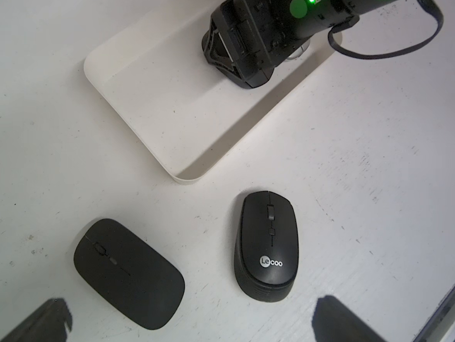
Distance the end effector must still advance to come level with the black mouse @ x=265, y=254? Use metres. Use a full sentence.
The axial distance from the jaws to the black mouse @ x=265, y=254 is 0.116 m.
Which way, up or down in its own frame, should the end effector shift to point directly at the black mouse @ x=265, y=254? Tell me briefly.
Go down.
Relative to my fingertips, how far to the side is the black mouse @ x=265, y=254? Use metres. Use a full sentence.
To be in line with the black mouse @ x=265, y=254, the fingertips should slide 0.066 m right.
